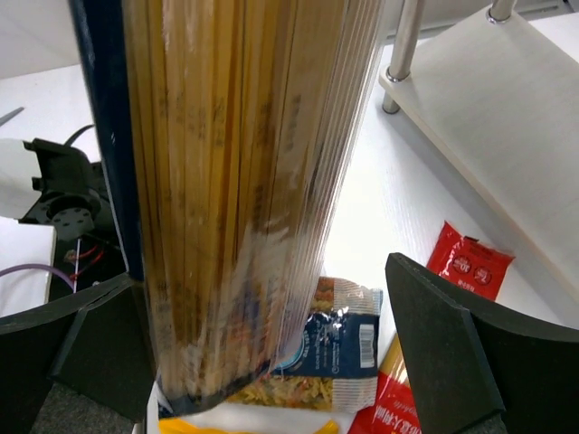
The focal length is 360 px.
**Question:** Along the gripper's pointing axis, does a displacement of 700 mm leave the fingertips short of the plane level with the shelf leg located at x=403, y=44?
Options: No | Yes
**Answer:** No

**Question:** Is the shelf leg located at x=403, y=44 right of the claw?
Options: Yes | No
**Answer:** Yes

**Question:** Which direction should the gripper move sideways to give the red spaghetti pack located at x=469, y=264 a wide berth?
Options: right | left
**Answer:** left

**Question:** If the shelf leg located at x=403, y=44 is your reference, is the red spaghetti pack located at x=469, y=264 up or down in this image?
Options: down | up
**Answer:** down

